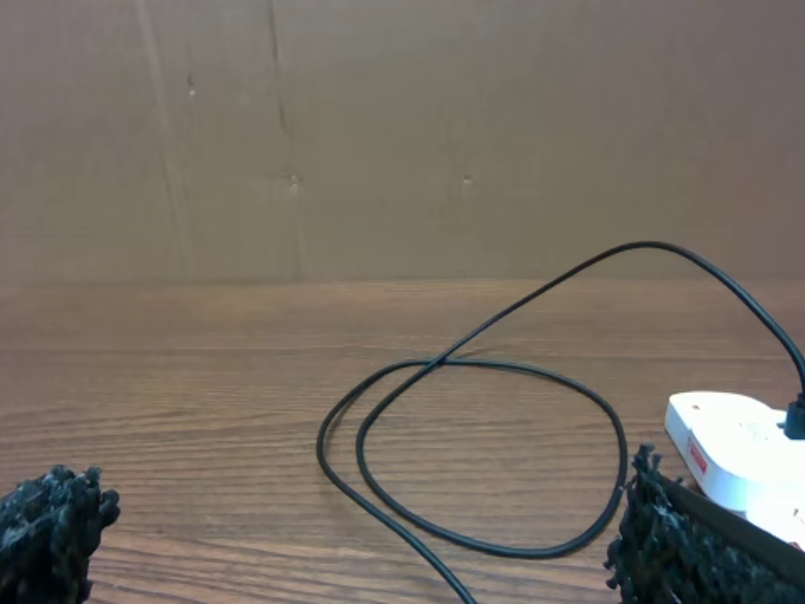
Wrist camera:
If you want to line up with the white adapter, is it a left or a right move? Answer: Right.
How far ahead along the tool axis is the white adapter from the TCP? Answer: About 13.4 centimetres.
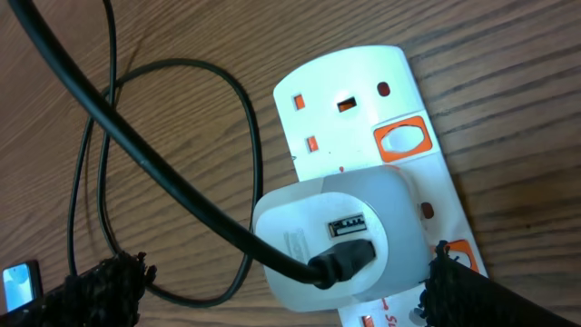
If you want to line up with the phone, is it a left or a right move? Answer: Left.
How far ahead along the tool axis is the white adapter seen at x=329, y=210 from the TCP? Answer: About 1.7 centimetres.
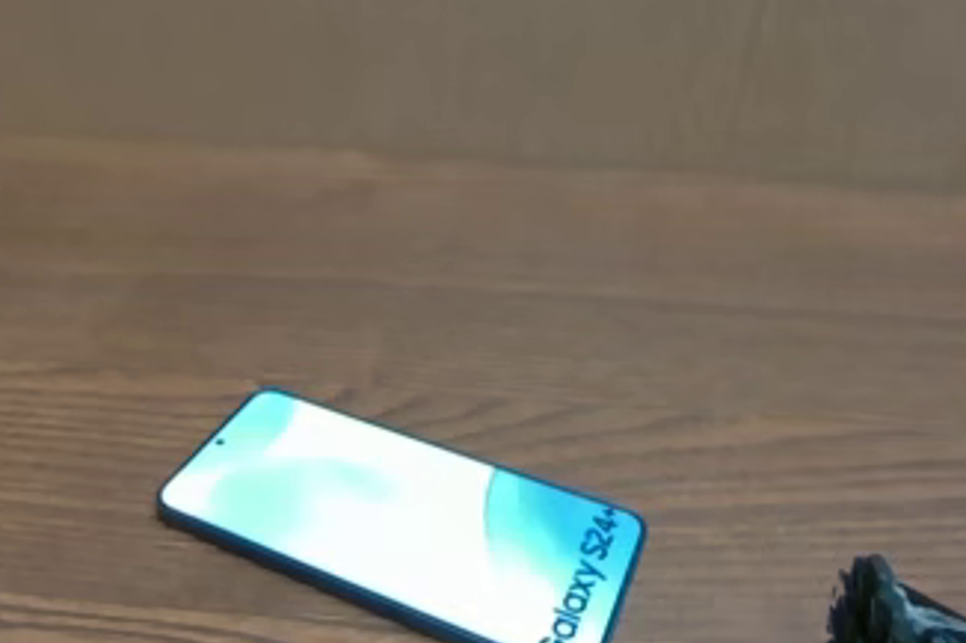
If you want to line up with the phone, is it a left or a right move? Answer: Right.
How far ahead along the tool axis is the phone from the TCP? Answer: About 17.5 centimetres.
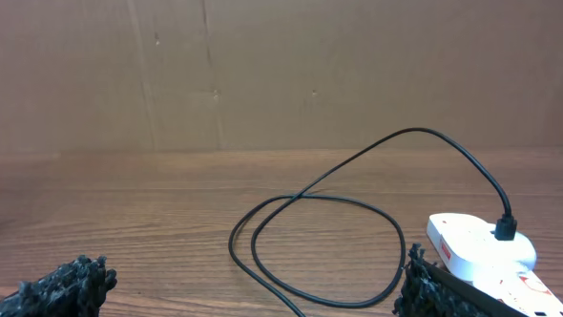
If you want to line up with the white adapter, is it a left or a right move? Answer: Right.
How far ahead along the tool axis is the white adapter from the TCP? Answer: About 13.4 centimetres.
